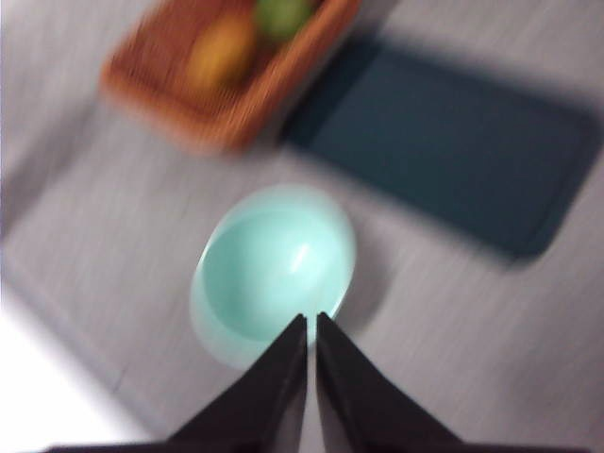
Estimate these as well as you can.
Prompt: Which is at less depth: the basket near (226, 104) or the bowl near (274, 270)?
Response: The bowl is closer to the camera.

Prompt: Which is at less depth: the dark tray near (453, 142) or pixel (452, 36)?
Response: The dark tray near (453, 142) is closer to the camera.

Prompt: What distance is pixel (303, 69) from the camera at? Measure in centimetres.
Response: About 45.4 cm.

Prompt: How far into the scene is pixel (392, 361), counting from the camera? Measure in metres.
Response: Approximately 0.323 m.

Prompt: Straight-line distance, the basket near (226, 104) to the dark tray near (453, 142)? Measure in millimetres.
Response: Roughly 242 mm.

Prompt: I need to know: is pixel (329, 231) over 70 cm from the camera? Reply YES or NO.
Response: NO

